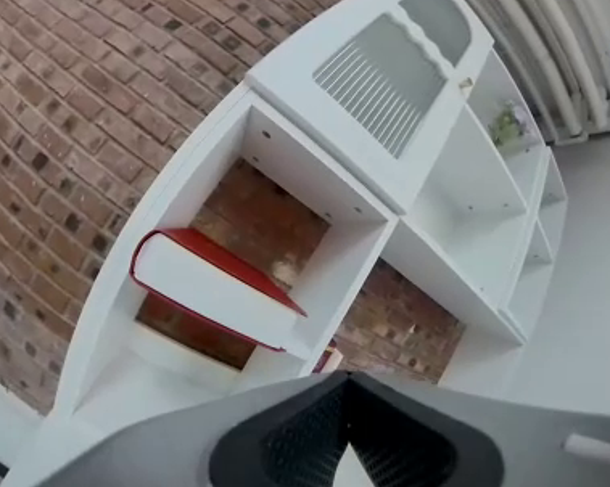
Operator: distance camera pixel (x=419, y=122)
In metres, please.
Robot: 0.359 metres
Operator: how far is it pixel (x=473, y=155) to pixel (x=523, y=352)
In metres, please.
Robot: 0.652 metres
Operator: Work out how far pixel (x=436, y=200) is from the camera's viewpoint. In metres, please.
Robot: 0.688 metres
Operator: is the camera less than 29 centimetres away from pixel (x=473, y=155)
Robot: no
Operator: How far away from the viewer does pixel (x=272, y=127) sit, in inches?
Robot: 12.4 inches
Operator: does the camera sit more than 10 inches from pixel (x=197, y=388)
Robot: yes
